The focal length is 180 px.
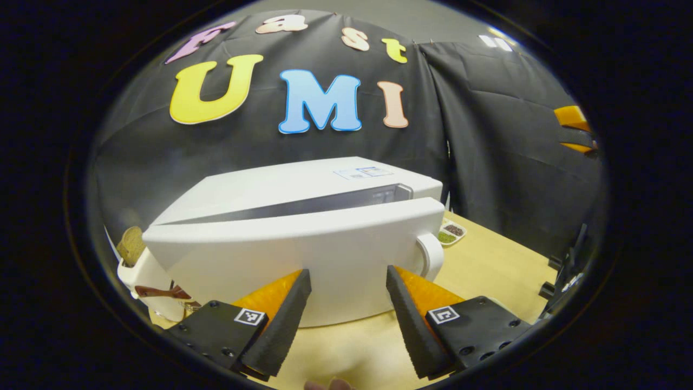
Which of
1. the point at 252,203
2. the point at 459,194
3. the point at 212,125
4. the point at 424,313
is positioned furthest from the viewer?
the point at 459,194

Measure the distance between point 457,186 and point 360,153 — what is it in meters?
0.680

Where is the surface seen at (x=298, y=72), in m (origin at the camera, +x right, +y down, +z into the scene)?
(-0.178, -0.527, 0.449)

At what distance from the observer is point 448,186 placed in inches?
39.69

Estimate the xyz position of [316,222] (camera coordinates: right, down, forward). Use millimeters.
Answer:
(-24, 22, 133)

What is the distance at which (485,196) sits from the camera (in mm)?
757

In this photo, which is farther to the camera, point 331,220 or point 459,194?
point 459,194

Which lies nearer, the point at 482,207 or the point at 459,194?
the point at 482,207

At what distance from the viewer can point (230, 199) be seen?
175 mm

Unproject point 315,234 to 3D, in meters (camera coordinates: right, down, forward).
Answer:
(-0.024, 0.033, 0.127)

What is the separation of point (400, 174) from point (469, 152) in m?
0.865

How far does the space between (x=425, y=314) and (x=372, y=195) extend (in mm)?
179

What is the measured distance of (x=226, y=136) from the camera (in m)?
0.408

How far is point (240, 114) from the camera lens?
405mm

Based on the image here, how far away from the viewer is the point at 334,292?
16.1 centimetres

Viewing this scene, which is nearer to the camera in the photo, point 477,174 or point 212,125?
point 212,125

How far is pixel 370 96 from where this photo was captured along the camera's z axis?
66.0 cm

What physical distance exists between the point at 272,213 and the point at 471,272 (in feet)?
1.594

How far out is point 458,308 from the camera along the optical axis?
0.056 metres

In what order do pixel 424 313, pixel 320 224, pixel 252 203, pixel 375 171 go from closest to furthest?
pixel 424 313, pixel 320 224, pixel 252 203, pixel 375 171

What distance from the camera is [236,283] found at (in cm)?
12.2

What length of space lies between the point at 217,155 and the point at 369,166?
0.466 m

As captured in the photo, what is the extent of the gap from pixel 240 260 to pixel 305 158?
529mm
